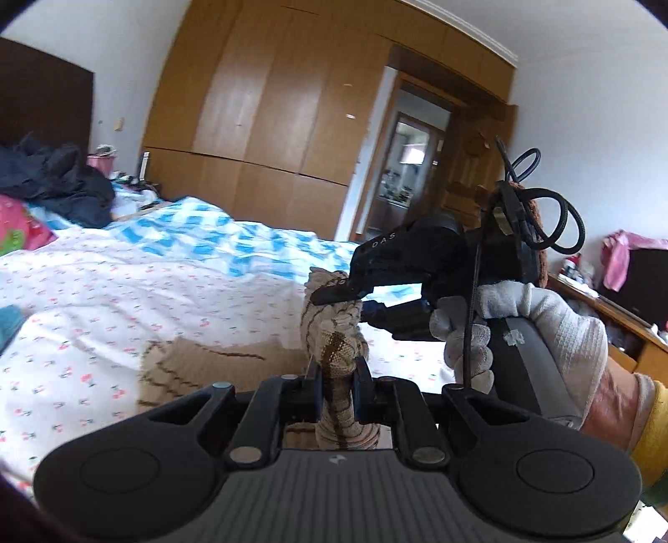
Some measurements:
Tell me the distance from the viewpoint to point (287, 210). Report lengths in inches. ~89.1in
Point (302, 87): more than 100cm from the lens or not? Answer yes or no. yes
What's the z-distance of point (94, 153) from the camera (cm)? ~104.0cm
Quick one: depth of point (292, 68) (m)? ~1.832m
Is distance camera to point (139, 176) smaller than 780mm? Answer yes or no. no
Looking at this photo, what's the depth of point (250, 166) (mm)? ~2066mm
